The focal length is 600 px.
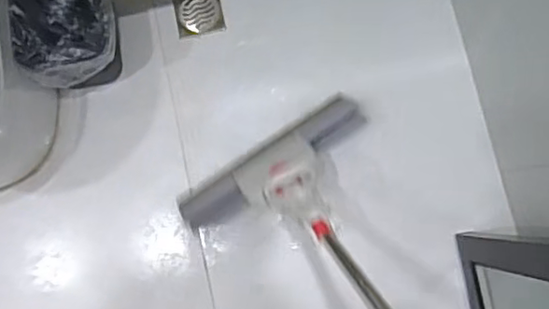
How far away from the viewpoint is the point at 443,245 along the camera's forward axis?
1198 millimetres

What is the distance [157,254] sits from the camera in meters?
1.181

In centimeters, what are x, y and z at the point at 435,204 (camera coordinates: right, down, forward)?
(30.5, 9.5, 120.6)

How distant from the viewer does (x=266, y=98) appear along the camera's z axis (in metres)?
1.234

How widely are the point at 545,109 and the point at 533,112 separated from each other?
4.3cm

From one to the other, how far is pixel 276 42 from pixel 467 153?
0.429m

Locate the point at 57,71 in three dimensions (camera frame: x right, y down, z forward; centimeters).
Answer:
(-36.3, -13.9, 97.4)

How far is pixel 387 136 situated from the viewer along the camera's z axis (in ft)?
3.969

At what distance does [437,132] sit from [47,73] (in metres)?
0.732

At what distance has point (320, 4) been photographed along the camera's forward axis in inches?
48.46

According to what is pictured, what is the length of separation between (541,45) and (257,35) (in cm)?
53.7

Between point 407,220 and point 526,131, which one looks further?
point 407,220

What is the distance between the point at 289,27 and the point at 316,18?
0.056m

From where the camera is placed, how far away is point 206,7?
1.229 meters

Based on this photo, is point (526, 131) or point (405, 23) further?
point (405, 23)

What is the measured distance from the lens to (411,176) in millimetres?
1211

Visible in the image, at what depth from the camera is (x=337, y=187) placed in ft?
3.974

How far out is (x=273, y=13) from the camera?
1.240 meters

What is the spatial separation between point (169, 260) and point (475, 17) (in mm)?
738

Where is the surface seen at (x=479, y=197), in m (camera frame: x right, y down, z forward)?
(0.381, 0.079, 1.189)
